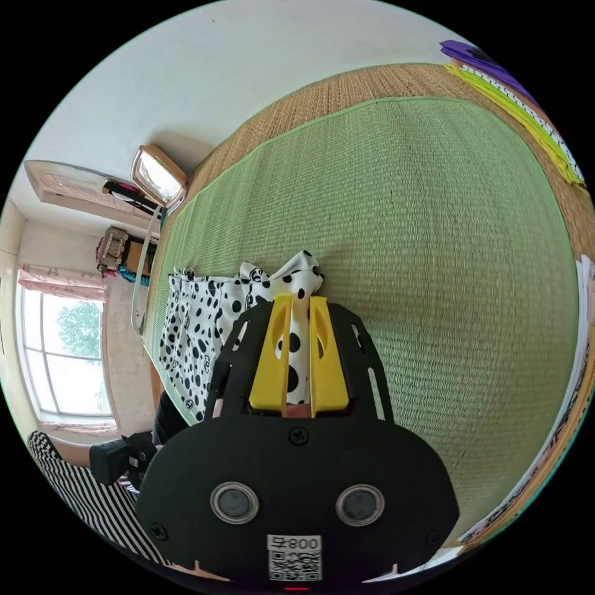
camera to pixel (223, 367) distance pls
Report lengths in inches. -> 2.8in
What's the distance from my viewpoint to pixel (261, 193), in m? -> 0.287m
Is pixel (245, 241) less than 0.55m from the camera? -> yes
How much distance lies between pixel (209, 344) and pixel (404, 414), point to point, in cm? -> 31.9cm
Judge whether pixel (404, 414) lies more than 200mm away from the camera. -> no
